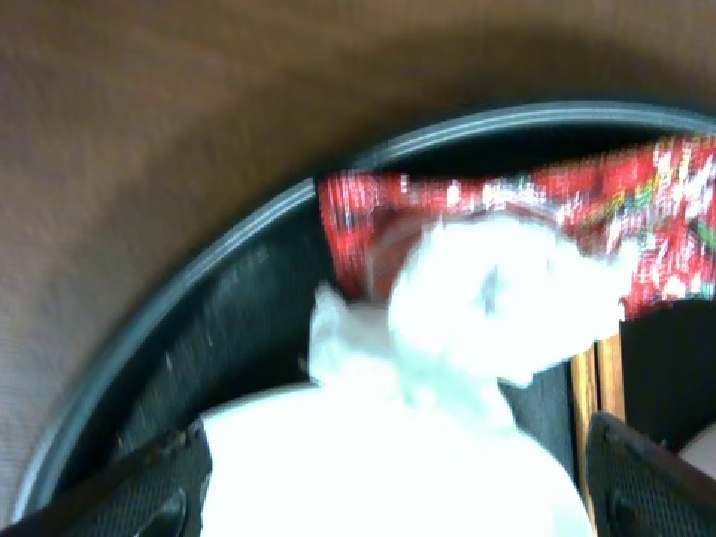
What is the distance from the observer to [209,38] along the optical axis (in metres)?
0.144

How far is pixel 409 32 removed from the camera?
14.8cm

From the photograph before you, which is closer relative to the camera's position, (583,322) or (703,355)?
(583,322)

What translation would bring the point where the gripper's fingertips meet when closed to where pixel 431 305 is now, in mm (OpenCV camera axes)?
(13, -24, 40)

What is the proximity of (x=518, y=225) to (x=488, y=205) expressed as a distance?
1.0 cm

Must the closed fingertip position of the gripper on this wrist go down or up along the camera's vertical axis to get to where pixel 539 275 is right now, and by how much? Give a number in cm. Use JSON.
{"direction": "up", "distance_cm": 3.2}

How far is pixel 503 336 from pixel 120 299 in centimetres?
11.8

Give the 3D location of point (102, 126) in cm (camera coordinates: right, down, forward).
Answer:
(-7.4, -4.1, 14.6)

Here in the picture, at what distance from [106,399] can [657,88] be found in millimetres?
201

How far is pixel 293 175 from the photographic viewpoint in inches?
6.05

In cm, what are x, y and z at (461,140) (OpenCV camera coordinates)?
(2.9, -3.6, 13.3)

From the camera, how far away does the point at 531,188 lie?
0.130 m

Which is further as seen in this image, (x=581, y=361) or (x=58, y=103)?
(x=581, y=361)

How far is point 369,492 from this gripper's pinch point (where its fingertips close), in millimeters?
85

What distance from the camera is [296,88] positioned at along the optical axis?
0.488 ft

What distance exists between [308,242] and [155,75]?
65mm

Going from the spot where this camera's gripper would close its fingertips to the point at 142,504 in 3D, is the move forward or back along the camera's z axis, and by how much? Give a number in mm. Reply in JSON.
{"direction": "back", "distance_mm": 20}

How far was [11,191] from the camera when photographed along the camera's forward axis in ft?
0.486

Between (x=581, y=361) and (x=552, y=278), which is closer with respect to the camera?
(x=552, y=278)

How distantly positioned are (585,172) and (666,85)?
61 millimetres

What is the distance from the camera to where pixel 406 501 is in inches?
6.68

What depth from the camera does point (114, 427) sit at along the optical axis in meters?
0.156

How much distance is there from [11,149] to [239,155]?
0.205ft

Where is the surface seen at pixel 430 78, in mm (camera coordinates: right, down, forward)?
(23, -60, 151)

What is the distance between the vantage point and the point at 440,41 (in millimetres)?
149
